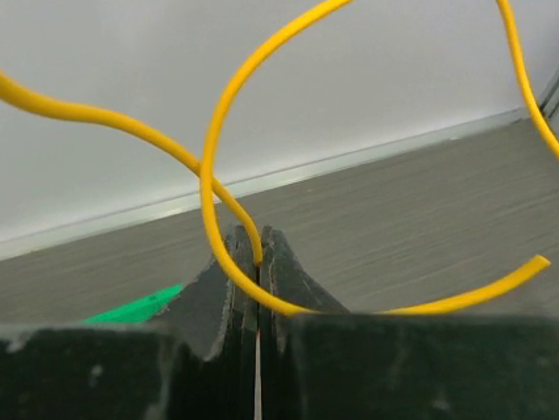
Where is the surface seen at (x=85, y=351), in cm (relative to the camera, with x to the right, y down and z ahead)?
(-1.2, 0.9, 3.3)

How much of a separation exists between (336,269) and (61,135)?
1.283 ft

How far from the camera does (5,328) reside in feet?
0.112

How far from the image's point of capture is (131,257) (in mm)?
699

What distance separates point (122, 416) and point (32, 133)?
0.621 meters

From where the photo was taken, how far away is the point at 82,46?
1.679ft

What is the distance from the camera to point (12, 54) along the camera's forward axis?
49.1 cm

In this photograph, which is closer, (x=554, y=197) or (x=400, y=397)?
(x=400, y=397)

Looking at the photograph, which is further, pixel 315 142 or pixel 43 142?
pixel 315 142

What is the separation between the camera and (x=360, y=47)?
2.145ft

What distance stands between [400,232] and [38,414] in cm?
74.0

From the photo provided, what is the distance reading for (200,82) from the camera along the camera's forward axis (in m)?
0.607

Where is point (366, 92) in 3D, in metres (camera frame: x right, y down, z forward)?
(0.125, -0.169, 0.733)

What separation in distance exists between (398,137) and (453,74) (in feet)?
0.446

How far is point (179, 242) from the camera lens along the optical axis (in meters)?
0.716

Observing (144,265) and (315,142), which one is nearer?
(144,265)

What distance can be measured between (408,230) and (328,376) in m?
0.740

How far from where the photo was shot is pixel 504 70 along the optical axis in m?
0.805

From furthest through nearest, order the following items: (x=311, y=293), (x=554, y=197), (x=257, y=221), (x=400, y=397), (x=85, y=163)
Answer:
(x=554, y=197) > (x=257, y=221) > (x=85, y=163) > (x=311, y=293) > (x=400, y=397)

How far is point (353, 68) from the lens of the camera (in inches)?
26.86

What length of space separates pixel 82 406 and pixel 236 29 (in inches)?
22.60

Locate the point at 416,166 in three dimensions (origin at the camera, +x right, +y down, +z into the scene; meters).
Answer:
(0.217, -0.070, 0.817)

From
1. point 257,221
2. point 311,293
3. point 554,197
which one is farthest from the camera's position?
point 554,197
